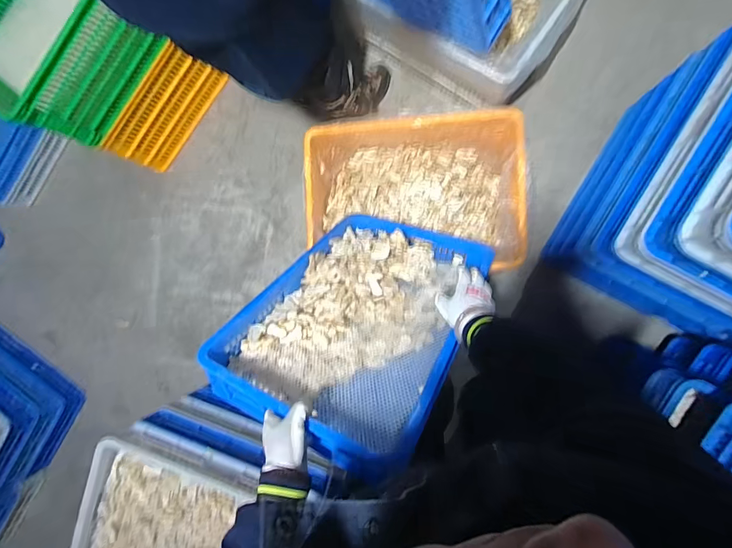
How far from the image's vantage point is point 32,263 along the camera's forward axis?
1.646 metres

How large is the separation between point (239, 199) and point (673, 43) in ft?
5.231

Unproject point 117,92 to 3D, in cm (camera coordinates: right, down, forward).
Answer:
(-76.7, -55.9, 114.5)

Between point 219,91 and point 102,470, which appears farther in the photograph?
point 219,91

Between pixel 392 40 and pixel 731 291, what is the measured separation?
1.106 metres

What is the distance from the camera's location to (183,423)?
103.9cm

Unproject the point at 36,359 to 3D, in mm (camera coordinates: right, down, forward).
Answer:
(-1409, 365, 1587)

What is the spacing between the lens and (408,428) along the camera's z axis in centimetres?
56.4

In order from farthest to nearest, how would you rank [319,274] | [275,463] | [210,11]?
[319,274] > [210,11] > [275,463]

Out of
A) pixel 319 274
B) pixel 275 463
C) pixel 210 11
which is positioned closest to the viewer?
pixel 275 463

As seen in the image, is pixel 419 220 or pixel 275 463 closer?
pixel 275 463

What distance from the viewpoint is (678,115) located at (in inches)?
32.13

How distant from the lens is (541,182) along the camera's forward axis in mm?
1289

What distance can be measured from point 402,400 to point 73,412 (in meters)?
1.660

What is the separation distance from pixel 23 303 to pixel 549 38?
2207mm

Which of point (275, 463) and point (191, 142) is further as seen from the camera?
point (191, 142)

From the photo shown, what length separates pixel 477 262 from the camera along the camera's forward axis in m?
0.937

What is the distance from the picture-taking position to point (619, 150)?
1033 mm

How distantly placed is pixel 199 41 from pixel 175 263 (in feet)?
3.327

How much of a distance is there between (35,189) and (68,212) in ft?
0.575

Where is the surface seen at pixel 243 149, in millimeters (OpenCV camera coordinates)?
(-483, -489, 1459)

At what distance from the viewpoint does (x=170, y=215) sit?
4.946ft

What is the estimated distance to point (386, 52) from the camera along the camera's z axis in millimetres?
1285
